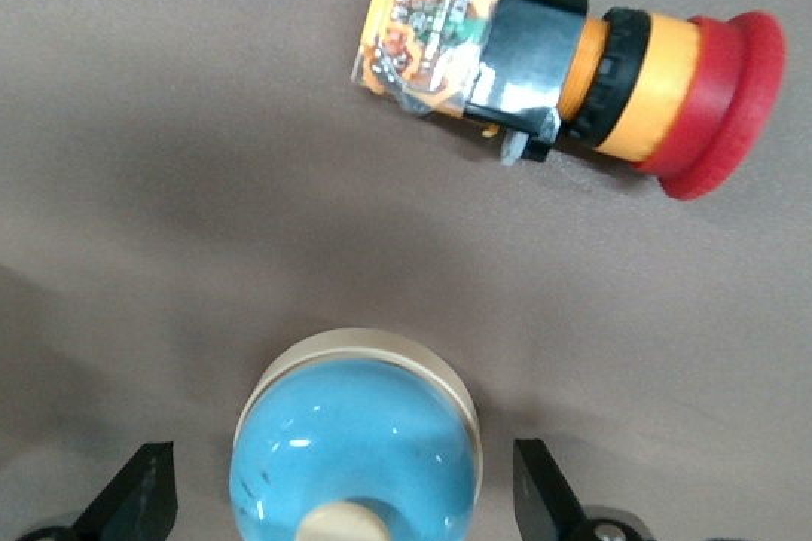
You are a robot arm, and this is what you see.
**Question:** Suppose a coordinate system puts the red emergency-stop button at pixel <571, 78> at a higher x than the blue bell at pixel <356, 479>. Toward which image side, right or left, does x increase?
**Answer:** right

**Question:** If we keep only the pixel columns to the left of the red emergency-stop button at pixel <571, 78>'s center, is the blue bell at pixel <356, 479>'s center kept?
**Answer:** yes

